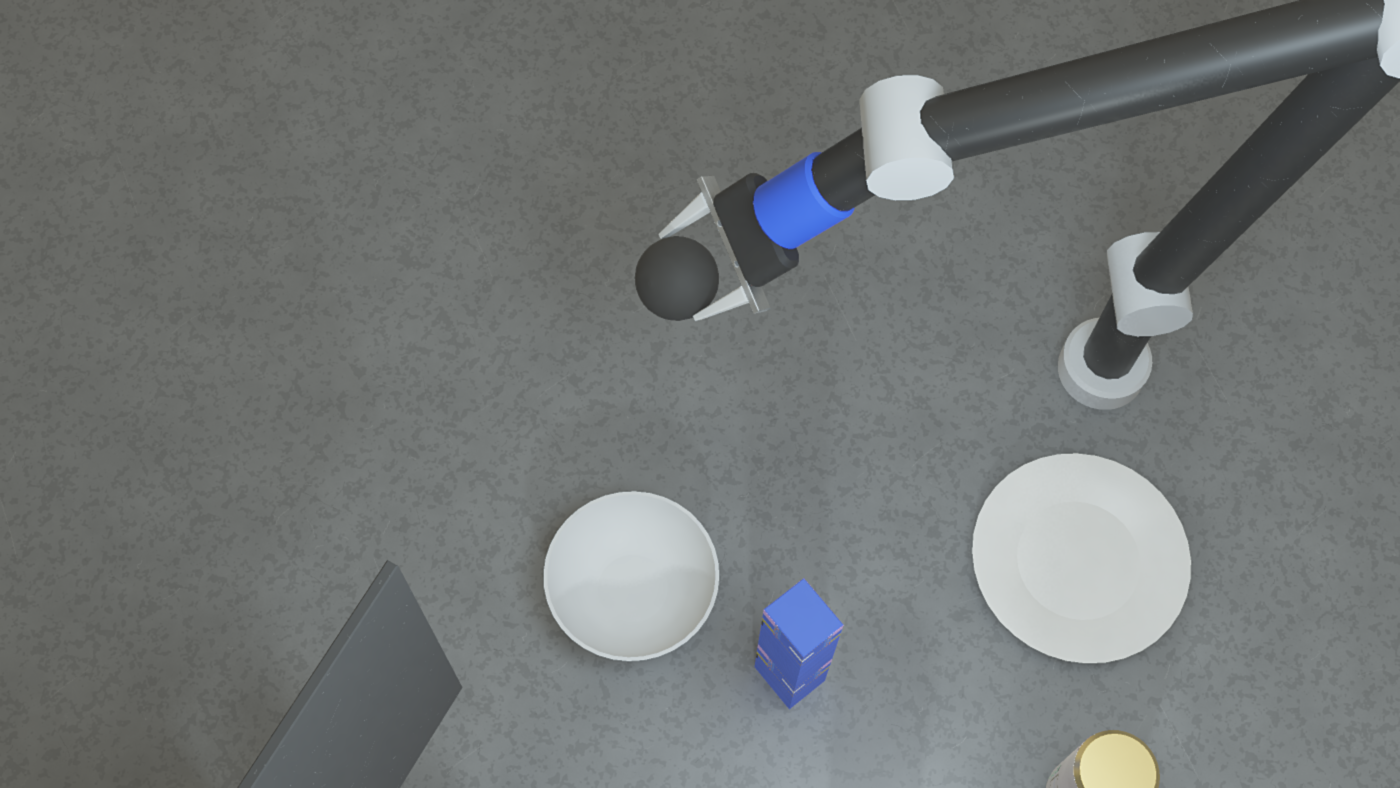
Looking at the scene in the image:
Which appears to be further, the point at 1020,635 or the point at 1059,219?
the point at 1059,219

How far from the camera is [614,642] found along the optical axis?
147.8 cm

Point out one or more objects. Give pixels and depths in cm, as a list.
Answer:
- plate (1081,558): 152.2 cm
- bowl (631,576): 151.2 cm

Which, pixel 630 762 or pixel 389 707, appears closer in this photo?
pixel 389 707

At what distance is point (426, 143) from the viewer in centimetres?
167.7

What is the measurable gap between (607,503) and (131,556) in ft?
1.37

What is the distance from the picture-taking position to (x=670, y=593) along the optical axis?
1506mm

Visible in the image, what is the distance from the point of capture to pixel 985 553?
1.51 meters

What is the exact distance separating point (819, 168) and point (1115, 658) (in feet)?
1.71

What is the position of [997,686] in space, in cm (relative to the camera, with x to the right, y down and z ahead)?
(25.3, 24.8, 148.3)

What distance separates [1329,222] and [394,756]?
100.2 centimetres

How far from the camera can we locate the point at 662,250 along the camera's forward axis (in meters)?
1.35

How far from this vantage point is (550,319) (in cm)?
160.8

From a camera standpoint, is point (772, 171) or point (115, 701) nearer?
point (115, 701)

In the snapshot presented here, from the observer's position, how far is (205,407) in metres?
1.57

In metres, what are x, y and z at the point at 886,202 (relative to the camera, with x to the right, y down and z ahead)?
(0.177, -0.182, 1.657)

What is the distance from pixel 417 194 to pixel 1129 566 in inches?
29.09

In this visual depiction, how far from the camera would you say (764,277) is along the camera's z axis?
1.31 metres
